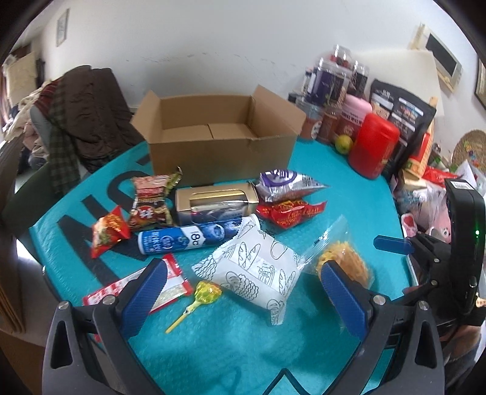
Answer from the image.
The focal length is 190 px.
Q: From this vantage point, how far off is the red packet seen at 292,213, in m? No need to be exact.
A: It's about 0.23 m away.
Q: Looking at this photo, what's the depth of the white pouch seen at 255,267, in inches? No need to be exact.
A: That's 7 in.
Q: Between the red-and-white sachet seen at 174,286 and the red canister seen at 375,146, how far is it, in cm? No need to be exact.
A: I'd say 47 cm.
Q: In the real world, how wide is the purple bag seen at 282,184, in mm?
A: 44 mm wide.
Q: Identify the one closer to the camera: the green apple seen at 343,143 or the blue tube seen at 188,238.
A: Going with the blue tube.
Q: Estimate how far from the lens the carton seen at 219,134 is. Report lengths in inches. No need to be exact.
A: The carton seen at 219,134 sits about 16 in away.
